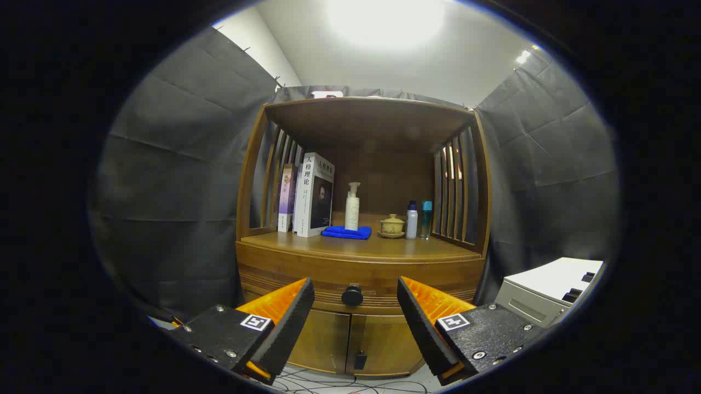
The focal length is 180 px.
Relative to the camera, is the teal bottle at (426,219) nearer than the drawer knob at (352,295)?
No

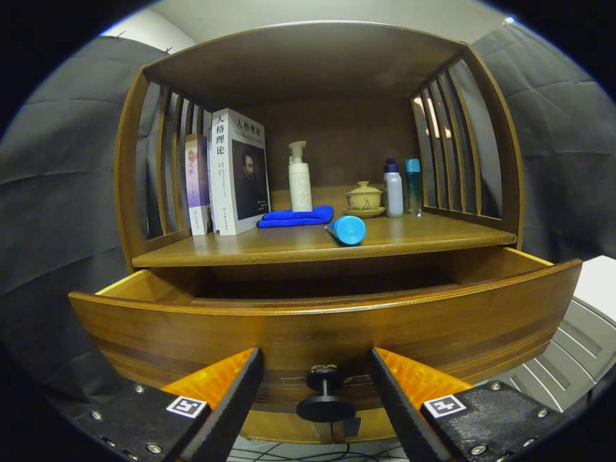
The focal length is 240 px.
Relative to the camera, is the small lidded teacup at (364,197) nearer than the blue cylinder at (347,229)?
No

